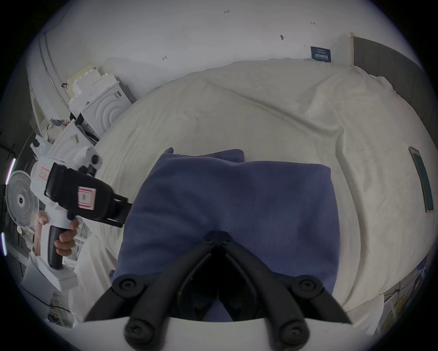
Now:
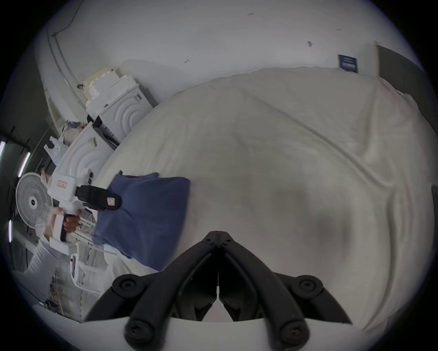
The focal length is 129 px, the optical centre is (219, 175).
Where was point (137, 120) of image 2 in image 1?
[116, 116]
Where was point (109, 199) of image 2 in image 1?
moved
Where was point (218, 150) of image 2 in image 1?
[172, 124]
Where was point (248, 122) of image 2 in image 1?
[201, 101]
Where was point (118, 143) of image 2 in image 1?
[97, 139]
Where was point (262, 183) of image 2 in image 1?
[199, 140]
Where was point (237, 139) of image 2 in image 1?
[188, 114]
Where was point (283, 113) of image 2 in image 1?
[232, 91]
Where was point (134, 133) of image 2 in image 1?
[113, 127]
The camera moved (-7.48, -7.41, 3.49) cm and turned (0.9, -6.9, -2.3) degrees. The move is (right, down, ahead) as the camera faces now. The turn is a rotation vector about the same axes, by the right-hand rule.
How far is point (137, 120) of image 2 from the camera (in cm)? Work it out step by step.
Match in image 1: (116, 116)
Lens distortion: too large to triangulate
Estimated depth ≈ 105.8 cm
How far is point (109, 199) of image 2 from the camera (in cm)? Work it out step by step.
Match in image 1: it moved, so can't triangulate
Estimated depth ≈ 23.1 cm
